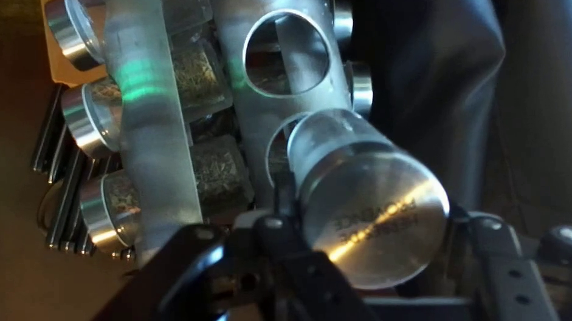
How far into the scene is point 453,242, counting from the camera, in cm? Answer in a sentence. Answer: From the viewpoint of this photo, point 453,242 is 13.4cm away.
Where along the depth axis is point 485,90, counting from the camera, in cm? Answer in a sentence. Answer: The range from the camera to point 485,90 is 30.2cm.
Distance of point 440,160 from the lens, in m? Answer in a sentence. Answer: Point 440,160 is at a depth of 0.321m.
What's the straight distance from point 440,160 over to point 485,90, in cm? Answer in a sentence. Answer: distance from point 440,160 to point 485,90 is roughly 5.6cm
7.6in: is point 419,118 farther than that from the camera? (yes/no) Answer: Yes
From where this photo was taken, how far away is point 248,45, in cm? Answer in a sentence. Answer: The estimated depth of point 248,45 from the camera is 23.9cm.
